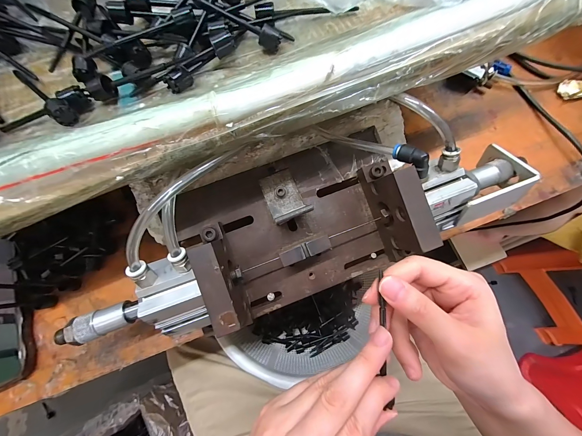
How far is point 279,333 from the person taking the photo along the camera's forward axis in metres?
0.53

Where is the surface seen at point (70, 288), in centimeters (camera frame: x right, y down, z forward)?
(-25.2, 8.0, 28.5)

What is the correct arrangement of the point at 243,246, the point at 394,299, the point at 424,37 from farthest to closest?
the point at 243,246
the point at 424,37
the point at 394,299

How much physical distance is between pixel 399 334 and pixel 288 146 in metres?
0.21

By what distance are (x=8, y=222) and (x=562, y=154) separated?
1.904 ft

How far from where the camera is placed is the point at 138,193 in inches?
10.62

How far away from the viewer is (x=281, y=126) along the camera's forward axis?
194 millimetres

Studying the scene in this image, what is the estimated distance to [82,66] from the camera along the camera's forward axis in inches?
7.48

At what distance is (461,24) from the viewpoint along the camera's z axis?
196 millimetres

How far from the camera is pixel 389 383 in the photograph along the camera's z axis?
0.501 ft

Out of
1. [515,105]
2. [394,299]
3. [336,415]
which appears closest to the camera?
[336,415]

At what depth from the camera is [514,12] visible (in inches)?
7.93

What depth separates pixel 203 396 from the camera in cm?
41.0

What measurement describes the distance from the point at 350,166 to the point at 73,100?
24.2 cm

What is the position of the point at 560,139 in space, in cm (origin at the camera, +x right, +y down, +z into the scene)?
(35.6, -10.3, 32.9)

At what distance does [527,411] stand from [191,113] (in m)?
0.30

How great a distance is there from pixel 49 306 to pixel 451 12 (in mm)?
480

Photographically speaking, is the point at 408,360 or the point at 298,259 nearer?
the point at 408,360

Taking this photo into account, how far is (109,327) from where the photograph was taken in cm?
21.4

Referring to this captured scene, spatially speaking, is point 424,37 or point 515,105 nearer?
point 424,37

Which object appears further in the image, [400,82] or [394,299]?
[400,82]

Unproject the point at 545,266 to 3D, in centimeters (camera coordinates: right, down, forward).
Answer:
(83.0, 15.8, 81.4)

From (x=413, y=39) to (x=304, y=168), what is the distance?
0.452 feet
